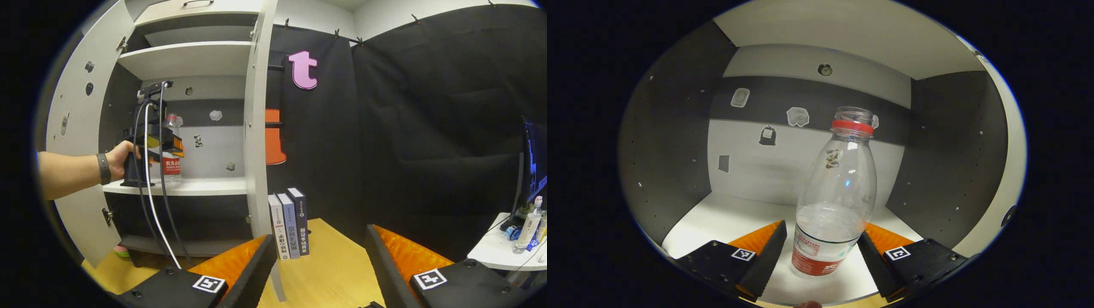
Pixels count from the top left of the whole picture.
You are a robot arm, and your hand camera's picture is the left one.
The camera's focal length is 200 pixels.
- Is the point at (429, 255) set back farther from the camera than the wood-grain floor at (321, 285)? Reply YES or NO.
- NO
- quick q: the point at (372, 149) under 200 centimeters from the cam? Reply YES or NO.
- YES
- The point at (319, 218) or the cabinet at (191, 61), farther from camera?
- the point at (319, 218)
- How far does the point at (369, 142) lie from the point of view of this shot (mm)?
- 1113 millimeters
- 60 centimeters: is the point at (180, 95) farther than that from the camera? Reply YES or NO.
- YES
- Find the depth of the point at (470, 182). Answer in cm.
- 54.5 centimeters
